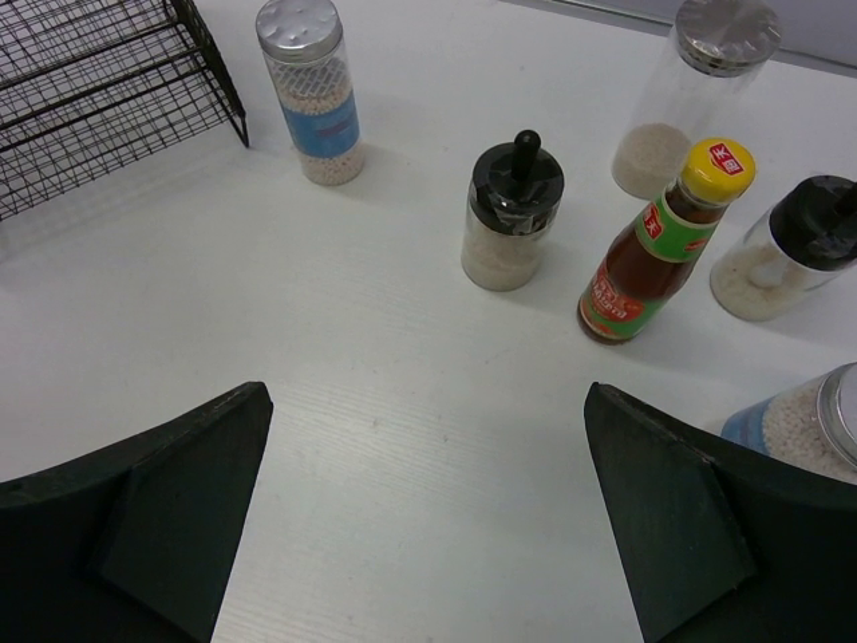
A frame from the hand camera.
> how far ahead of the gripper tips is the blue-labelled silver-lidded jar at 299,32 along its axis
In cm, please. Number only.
29
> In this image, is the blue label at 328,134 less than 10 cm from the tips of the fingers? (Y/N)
N.
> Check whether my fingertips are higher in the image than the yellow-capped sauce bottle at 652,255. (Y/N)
N.
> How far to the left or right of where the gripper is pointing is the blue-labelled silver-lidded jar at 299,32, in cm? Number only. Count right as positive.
-8
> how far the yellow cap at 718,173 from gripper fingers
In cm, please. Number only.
20
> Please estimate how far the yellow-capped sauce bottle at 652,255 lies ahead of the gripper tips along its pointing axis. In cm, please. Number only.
15
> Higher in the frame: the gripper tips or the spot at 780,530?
The gripper tips.
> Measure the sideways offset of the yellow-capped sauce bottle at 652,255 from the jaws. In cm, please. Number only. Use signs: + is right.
+13
